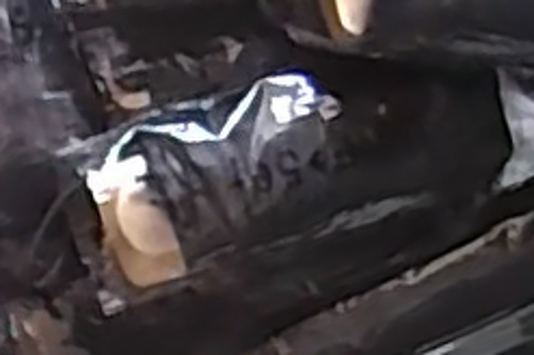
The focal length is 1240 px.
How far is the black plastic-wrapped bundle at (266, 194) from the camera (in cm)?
51.1
